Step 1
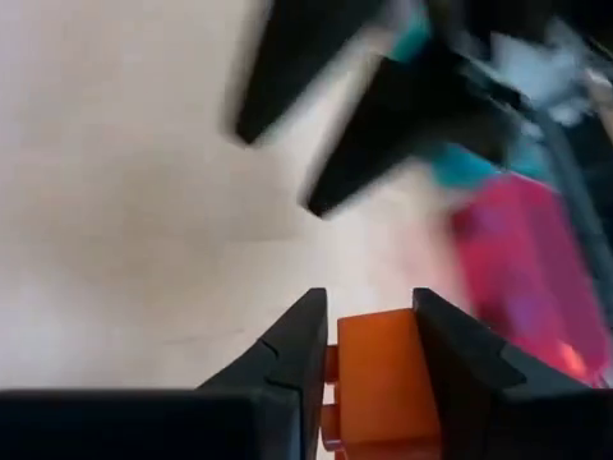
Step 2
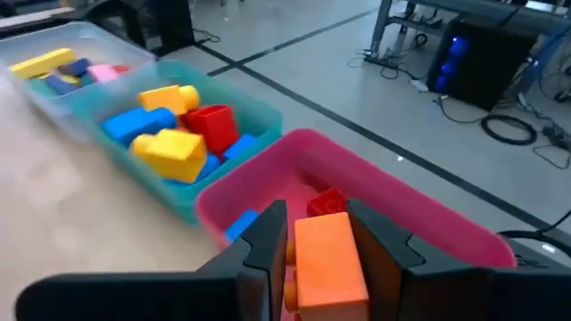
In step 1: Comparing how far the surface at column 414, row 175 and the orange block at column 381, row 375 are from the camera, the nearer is the orange block at column 381, row 375.
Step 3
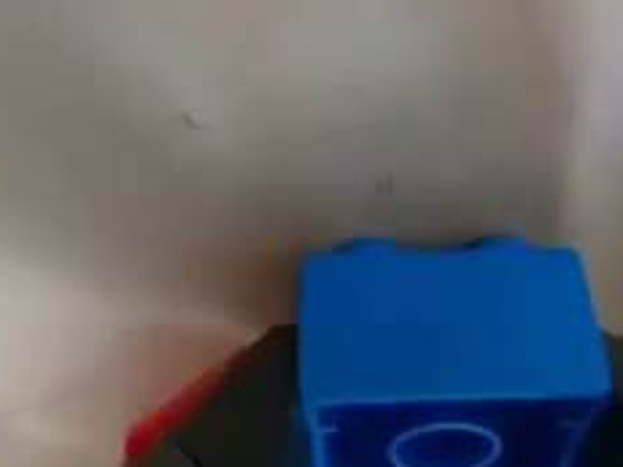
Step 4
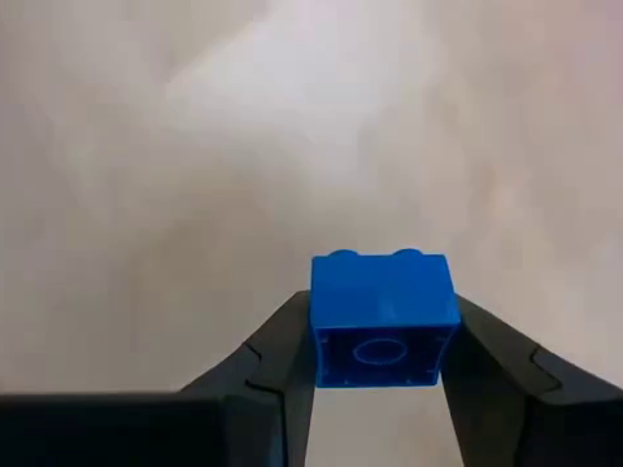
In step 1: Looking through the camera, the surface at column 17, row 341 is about fourteen centimetres away.
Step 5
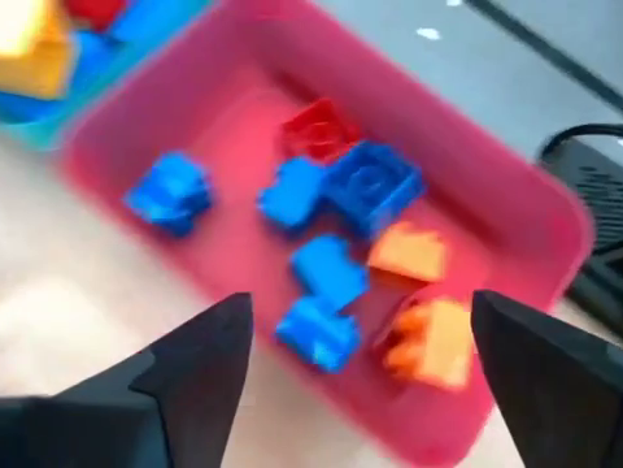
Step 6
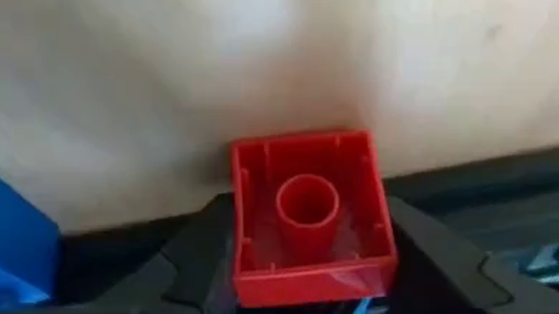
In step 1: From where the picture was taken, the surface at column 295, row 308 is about nine centimetres away.
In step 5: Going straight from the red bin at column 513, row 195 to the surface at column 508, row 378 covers twelve centimetres.
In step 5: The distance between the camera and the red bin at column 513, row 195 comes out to nineteen centimetres.
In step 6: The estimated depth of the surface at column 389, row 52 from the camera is eight centimetres.
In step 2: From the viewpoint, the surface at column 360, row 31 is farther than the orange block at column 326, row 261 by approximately two hundred seventy-seven centimetres.
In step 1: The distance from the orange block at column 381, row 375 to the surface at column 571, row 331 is forty centimetres.
